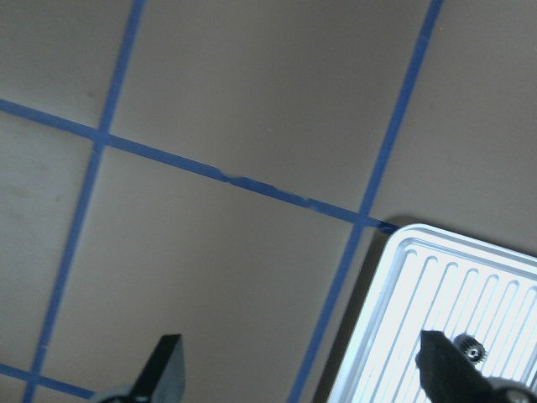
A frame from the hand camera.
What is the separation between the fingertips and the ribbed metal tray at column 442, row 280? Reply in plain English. Distance from the claw tips to the ribbed metal tray at column 442, row 280 is estimated at 25.5 cm.
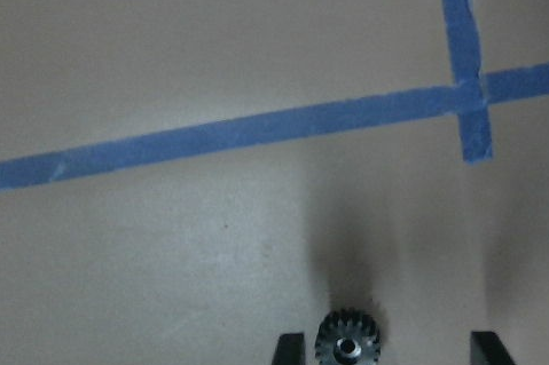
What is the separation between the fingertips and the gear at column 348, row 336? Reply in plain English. Distance from the claw tips to the gear at column 348, row 336 is estimated at 1.9 cm.
